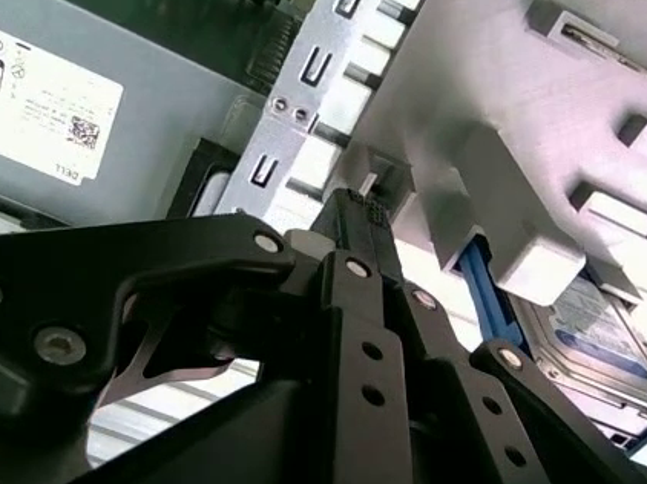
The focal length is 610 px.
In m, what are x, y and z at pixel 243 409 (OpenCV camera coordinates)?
(-0.011, 0.023, 0.081)

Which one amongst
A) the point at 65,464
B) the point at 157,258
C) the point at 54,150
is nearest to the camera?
the point at 65,464

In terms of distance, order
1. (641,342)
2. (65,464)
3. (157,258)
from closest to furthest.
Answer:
(65,464), (157,258), (641,342)

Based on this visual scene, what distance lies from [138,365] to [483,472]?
56 millimetres

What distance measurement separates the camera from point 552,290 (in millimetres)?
254

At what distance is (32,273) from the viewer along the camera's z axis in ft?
0.266

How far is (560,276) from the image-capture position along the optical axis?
9.85 inches

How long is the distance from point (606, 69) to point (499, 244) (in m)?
0.149

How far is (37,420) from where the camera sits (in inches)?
2.71

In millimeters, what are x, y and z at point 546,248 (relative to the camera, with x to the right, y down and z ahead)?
(89, 3, 244)

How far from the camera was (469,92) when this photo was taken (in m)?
0.354

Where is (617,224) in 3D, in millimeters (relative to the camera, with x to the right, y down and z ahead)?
(184, -11, 385)

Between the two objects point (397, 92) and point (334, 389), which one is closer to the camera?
point (334, 389)

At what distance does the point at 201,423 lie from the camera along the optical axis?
0.076 metres

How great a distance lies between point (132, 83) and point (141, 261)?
4.86 inches

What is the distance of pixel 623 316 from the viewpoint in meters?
0.357

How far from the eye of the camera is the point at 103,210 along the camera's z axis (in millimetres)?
222

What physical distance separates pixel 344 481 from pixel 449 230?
32.3 centimetres

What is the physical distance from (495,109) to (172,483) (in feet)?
1.091

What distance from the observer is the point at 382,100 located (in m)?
0.357

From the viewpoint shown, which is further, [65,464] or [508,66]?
[508,66]

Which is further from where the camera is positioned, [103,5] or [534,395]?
[103,5]

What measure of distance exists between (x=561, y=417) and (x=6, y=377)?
89mm
